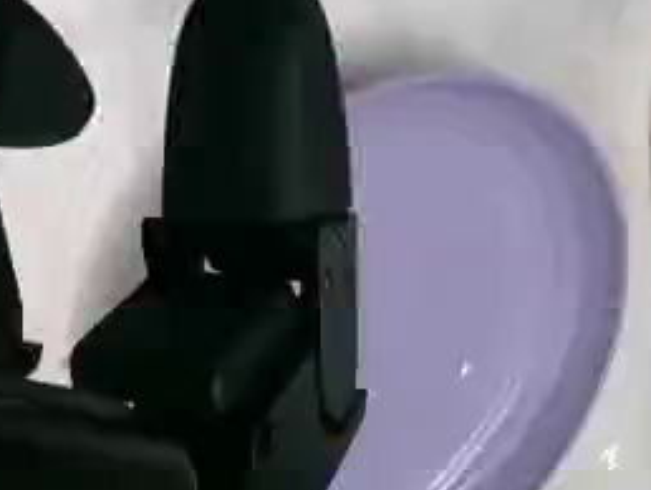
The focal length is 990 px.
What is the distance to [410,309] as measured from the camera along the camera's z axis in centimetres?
40.0

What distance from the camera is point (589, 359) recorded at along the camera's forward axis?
0.44 m

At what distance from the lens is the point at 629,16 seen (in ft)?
1.33

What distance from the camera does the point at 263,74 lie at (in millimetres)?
109

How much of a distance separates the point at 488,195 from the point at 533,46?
59 millimetres

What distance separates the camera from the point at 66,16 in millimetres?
280

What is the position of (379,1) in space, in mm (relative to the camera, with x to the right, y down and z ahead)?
(18, -83, 337)

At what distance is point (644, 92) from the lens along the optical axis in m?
0.43

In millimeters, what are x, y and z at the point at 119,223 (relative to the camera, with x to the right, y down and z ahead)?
(-68, -7, 319)

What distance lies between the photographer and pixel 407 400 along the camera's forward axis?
41.6 centimetres

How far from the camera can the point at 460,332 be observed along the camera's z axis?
0.42 metres

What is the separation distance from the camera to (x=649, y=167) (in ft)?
1.46

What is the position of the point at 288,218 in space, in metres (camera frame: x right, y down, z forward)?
(-0.004, -0.003, 0.107)
